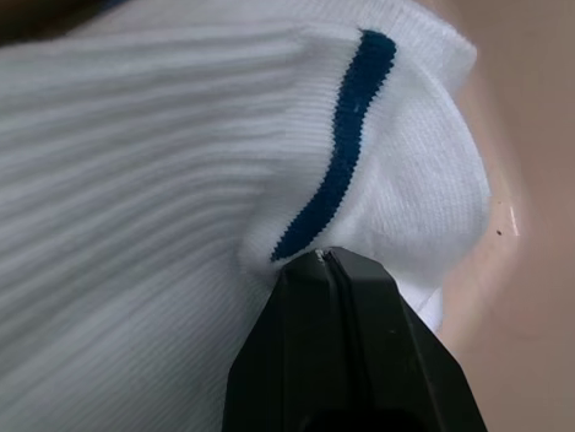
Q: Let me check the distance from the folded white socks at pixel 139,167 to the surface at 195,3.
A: 1.0 in
